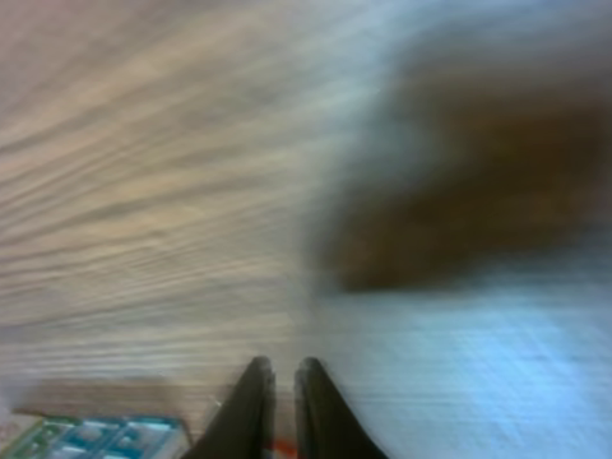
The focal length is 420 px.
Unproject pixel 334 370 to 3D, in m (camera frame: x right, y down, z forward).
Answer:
(0.008, 0.042, 0.123)

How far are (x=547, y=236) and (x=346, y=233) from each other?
45 mm

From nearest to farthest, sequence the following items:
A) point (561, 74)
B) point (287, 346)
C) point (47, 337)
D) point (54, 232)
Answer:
point (561, 74)
point (287, 346)
point (54, 232)
point (47, 337)

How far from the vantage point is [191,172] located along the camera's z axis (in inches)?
4.67

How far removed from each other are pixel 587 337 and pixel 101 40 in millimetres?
147

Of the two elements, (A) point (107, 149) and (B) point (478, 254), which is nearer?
(B) point (478, 254)

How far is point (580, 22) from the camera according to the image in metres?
0.078

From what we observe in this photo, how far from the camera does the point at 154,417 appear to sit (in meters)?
0.162

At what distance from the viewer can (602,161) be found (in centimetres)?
8.4

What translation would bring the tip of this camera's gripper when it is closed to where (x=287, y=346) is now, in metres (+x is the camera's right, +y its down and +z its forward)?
(0.000, 0.001, 0.032)

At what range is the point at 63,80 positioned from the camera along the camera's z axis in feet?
0.408

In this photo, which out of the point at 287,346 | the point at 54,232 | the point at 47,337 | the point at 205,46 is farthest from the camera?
the point at 47,337

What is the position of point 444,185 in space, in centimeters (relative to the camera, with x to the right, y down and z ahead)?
(3.1, -1.0, 9.6)

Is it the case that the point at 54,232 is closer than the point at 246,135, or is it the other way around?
the point at 246,135

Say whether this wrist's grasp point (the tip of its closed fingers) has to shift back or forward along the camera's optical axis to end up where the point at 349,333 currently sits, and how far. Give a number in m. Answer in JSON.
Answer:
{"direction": "forward", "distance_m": 0.022}

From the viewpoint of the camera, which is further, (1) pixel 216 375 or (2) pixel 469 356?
(1) pixel 216 375

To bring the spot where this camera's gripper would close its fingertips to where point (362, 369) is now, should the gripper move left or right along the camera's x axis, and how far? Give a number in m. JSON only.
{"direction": "right", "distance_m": 0.022}

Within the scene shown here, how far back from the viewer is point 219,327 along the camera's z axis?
0.134m

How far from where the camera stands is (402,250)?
10.4 cm

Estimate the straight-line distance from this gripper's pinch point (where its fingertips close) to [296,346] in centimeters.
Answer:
3.0

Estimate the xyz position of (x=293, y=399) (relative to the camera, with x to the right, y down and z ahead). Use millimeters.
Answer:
(-4, 55, 132)

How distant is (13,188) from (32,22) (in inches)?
2.40

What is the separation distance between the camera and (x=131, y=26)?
110mm

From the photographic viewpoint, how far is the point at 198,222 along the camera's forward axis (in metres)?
0.123

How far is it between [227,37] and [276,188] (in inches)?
1.56

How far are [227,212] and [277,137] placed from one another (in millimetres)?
27

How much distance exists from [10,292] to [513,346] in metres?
0.190
